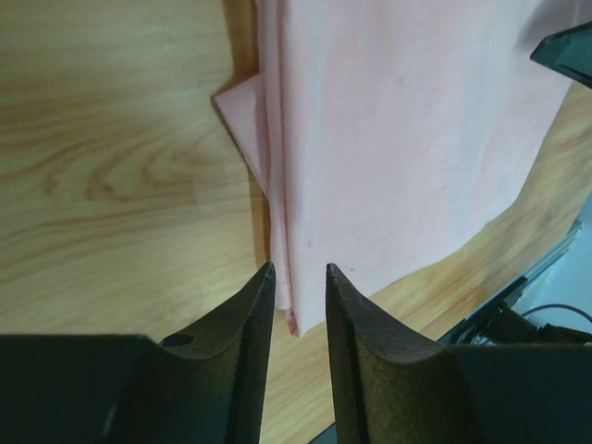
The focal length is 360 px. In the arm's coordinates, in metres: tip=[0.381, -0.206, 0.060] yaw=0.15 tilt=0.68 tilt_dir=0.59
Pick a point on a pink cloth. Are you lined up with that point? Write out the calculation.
Pink cloth: pixel (391, 122)
Going straight down, the gripper lands at: (243, 221)
Offset right in the image ≈ 0.072 m
Offset up in the image ≈ 0.044 m
Image right, in the arm's axes = (cos(yaw), sin(yaw)) = (cos(0.15), sin(0.15)) = (0.989, 0.149)
Image up, in the arm's axes = (-sin(yaw), cos(yaw)) = (-0.149, 0.989)
Move = offset right · image right + offset up · image up = 0.072 · (0.989, 0.149) + 0.044 · (-0.149, 0.989) = (0.065, 0.054) m
New position = tip + move = (0.381, -0.206) + (0.065, 0.054) = (0.446, -0.152) m
Distance to move = √(0.065² + 0.054²) = 0.085 m
Lined up (within 0.02 m)? 0.085 ≥ 0.02, so no
